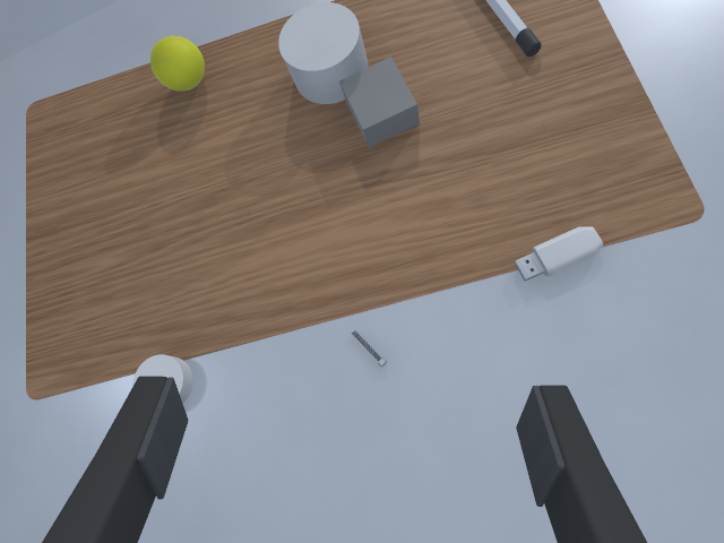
Guess how far the ball seen at x=177, y=63 is from the lens. In cm, please. Just the number.
32.8
How far is the cylinder seen at x=322, y=50 from where the picture was taken? In cm, please. Just the number.
30.5
What's the spatial distance between the bolt seen at x=370, y=348 and the cylinder seen at x=322, y=50? In cm, please. Just the number.
18.6
Please tell me the depth of the block seen at x=380, y=102 as seen from the camera. In cm, please. Just the number.
30.2
